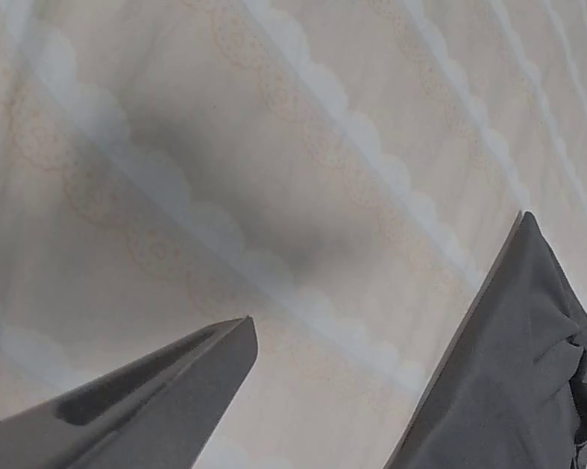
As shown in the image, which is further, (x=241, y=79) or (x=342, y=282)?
(x=342, y=282)

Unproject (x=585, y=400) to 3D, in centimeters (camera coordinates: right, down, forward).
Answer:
(26.4, 18.1, 30.1)

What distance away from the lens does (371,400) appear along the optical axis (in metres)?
0.207

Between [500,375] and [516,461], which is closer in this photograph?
[500,375]

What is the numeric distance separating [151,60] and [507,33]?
0.760 ft

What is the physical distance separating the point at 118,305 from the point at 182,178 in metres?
0.050

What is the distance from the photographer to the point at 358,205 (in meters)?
0.184

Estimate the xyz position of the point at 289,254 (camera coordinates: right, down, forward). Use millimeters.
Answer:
(-2, 9, 171)

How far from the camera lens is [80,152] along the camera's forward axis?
0.412 feet

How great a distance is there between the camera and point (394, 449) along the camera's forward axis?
22.2 centimetres

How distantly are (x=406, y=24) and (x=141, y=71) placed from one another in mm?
133

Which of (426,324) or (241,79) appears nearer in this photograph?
(241,79)

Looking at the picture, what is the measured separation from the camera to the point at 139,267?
0.467 ft

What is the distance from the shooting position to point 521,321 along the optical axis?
0.249 meters

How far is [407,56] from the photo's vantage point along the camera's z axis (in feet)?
0.598

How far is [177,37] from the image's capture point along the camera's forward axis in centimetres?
13.2

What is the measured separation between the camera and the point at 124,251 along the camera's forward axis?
0.139 meters

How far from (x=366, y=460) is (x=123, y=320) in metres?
0.153

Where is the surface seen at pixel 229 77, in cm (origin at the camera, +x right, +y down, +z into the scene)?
(-2.7, -5.8, 14.4)

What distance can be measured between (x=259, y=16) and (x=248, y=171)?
0.206 feet

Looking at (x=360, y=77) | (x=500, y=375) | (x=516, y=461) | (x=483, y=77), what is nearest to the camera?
(x=360, y=77)

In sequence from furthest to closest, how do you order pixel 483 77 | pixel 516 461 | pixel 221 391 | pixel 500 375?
pixel 516 461, pixel 500 375, pixel 483 77, pixel 221 391

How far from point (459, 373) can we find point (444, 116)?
159 millimetres
